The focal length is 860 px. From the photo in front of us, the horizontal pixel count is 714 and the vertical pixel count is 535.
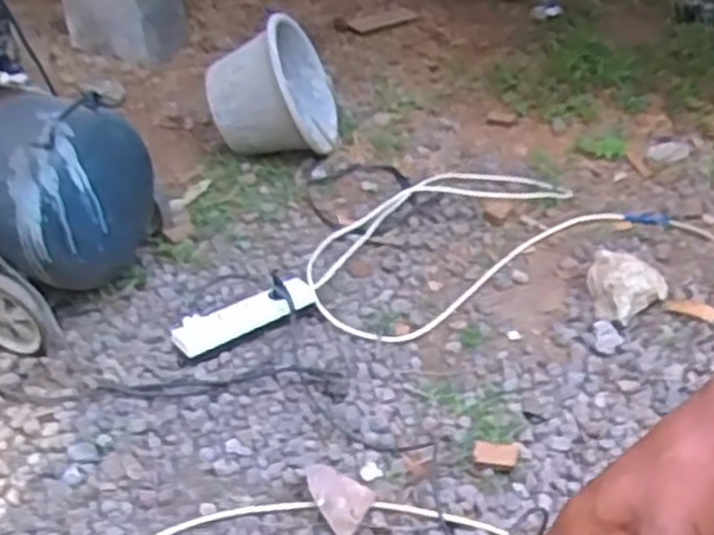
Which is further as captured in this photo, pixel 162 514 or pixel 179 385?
pixel 179 385

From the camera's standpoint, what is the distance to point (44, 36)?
2.330 metres

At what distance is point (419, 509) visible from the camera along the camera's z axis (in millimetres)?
1134

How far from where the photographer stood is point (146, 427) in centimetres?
125.7

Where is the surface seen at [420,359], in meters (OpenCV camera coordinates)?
(0.106, 0.152, 1.407)

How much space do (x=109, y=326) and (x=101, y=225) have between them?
170 mm

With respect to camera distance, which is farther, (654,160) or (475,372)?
(654,160)

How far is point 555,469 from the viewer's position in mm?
1191

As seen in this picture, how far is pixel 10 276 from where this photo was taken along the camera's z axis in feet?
4.484

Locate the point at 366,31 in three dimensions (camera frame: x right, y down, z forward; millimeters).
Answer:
(30, -618, 2377)

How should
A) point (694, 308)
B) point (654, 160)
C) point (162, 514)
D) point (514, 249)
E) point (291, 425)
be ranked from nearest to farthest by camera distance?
point (162, 514)
point (291, 425)
point (694, 308)
point (514, 249)
point (654, 160)

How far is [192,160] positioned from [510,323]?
0.801 meters

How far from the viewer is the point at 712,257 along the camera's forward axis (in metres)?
1.561

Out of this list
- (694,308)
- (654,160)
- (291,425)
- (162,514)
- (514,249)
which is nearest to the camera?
(162,514)

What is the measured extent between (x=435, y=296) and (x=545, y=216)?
340mm

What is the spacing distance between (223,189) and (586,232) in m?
0.726

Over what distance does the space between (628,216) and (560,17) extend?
907 mm

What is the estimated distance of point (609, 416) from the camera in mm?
1271

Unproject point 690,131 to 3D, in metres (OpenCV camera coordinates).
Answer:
(0.740, -0.298, 1.906)

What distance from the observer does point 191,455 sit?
121.2 centimetres

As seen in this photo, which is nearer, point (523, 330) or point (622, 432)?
point (622, 432)

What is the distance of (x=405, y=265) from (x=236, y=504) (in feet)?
2.024

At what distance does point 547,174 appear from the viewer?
1819 mm
